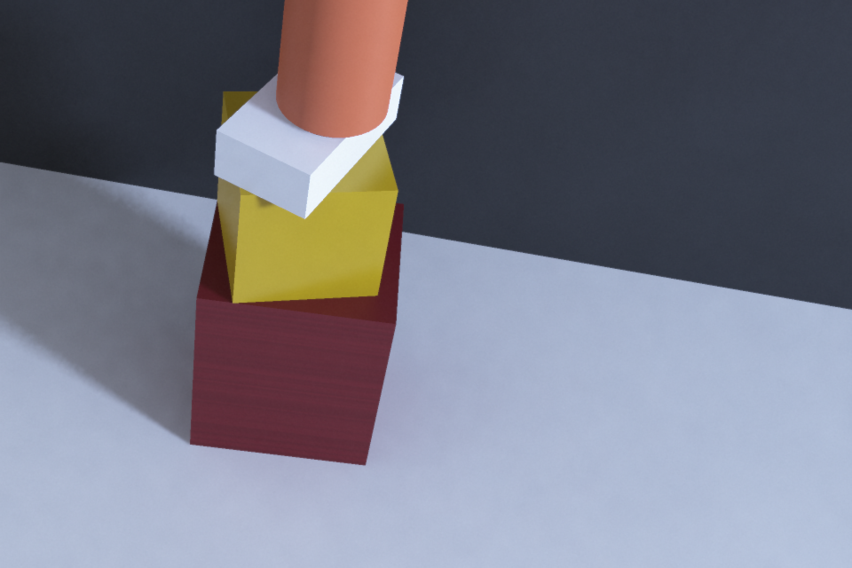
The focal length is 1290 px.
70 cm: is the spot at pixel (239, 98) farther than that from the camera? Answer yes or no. No
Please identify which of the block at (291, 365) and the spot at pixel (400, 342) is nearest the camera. The block at (291, 365)
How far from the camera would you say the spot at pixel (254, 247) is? 42.0 cm
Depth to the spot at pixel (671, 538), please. 50.5 cm
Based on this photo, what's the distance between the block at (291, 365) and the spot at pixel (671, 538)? 16.6 cm
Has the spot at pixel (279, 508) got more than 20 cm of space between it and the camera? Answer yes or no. Yes
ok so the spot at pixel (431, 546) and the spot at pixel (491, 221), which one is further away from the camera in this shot The spot at pixel (491, 221)
